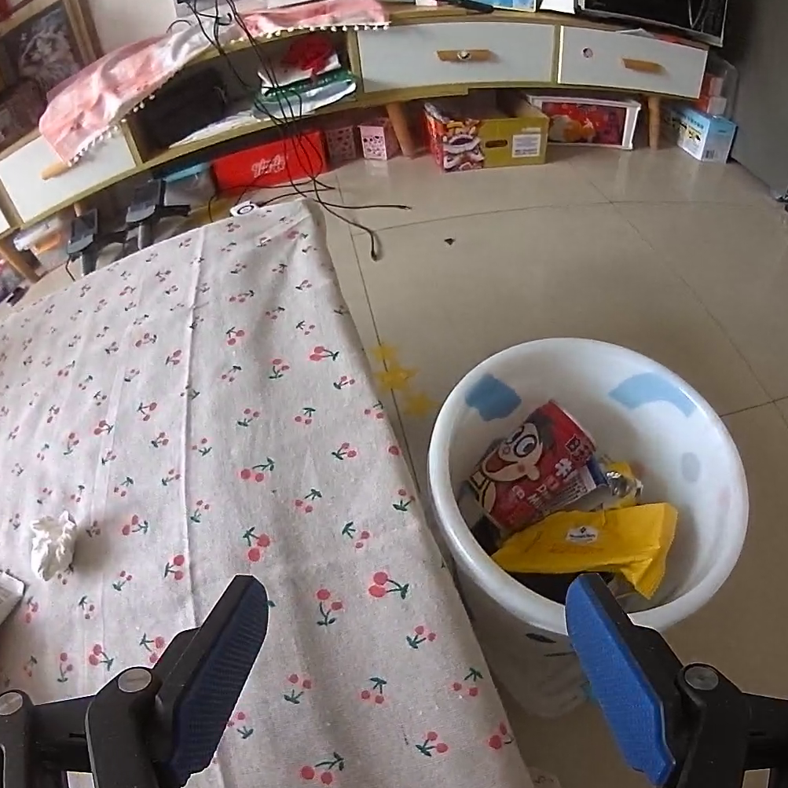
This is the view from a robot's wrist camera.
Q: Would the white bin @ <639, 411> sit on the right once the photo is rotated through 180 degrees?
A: no
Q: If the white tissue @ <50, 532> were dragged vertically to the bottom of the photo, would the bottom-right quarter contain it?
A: no
